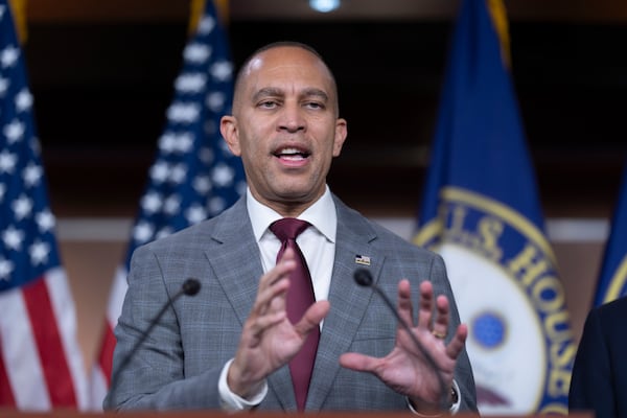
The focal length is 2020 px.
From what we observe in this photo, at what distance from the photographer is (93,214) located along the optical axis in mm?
9547

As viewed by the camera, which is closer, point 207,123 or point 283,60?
point 283,60

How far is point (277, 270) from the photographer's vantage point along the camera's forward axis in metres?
3.28

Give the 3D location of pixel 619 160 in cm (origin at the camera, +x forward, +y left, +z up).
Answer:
(923, -140, 22)

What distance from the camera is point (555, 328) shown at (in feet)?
24.0

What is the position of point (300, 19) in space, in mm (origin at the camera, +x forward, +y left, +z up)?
(8781, 57, 824)

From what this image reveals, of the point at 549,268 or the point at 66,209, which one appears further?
the point at 66,209

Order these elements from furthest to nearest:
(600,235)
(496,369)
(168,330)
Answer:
(600,235), (496,369), (168,330)

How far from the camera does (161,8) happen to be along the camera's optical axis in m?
8.94

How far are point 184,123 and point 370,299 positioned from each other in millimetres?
3537

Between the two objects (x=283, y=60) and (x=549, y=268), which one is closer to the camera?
(x=283, y=60)

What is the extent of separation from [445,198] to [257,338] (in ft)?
13.4

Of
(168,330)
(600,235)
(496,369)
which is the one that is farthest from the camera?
(600,235)

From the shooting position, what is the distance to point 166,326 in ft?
13.2

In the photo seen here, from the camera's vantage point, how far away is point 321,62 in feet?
14.7

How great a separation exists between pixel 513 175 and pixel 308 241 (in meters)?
3.25

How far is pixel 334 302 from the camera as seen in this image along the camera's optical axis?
4.06 metres

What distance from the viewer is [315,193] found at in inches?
171

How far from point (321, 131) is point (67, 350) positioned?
3152 mm

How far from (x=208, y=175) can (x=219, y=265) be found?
3448mm

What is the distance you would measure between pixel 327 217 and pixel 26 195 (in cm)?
318

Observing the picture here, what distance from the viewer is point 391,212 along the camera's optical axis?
31.1ft

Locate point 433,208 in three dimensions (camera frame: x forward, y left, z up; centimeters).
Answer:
(747, -44, 0)
